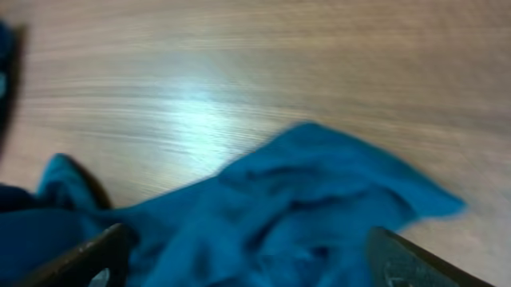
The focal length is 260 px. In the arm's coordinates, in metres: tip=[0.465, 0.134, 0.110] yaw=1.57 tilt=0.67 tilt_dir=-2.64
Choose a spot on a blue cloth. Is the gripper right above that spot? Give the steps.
Blue cloth: pixel (265, 226)
Where the gripper would land: (305, 209)
Gap right in the picture ≈ -0.030 m
Gap up in the picture ≈ -0.014 m
Picture right, in the arm's axes = (cos(yaw), sin(yaw)) = (cos(1.57), sin(1.57)) = (0.001, 1.000)
Picture up, in the arm's axes = (-sin(yaw), cos(yaw)) = (-1.000, 0.001)
Move = gap right × picture right + gap up × picture up = -0.030 × (0.001, 1.000) + (-0.014) × (-1.000, 0.001) = (0.014, -0.030) m
Goal = tip + move = (0.465, 0.134) + (0.014, -0.030) = (0.479, 0.104) m
Length of the move = √(0.014² + (-0.030)²) = 0.033 m
Lined up (within 0.02 m)? 0.033 ≥ 0.02, so no
